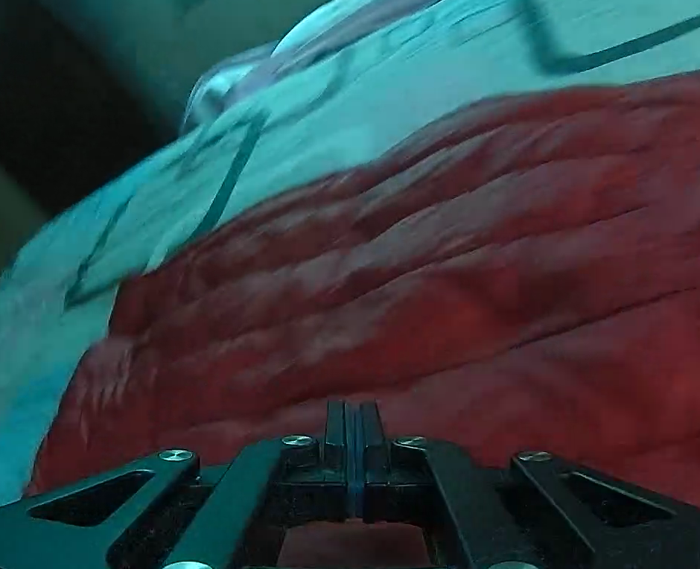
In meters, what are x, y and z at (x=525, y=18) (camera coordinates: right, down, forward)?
(0.174, -0.264, 0.494)

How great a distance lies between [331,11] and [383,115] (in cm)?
53.6

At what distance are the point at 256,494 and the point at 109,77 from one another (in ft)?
7.420

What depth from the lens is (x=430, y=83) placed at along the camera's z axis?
503 millimetres

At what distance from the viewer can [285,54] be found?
2.940 feet

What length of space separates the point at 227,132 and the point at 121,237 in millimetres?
200

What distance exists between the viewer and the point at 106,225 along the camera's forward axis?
0.766 m

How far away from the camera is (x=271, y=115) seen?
2.240 ft

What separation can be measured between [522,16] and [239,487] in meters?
0.550

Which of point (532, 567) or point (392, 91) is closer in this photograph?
point (532, 567)

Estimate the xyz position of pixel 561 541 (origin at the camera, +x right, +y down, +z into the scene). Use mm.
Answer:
(29, 35, 67)

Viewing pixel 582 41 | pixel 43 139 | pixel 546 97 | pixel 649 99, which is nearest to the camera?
pixel 649 99

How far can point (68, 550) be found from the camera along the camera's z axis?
0.058 m

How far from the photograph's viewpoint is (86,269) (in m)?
0.690

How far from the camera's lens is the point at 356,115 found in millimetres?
546

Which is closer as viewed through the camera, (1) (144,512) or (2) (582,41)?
(1) (144,512)

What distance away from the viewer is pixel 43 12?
1.734m

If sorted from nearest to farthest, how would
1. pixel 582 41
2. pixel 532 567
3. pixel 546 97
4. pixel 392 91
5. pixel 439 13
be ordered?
pixel 532 567 → pixel 546 97 → pixel 582 41 → pixel 392 91 → pixel 439 13

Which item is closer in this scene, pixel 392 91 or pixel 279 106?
pixel 392 91

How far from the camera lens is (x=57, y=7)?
168.8 cm

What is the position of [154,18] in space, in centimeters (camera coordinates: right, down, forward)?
(-74.9, -101.8, 188.2)

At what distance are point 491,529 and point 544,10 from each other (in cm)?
54.9

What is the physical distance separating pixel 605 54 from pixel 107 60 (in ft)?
6.486
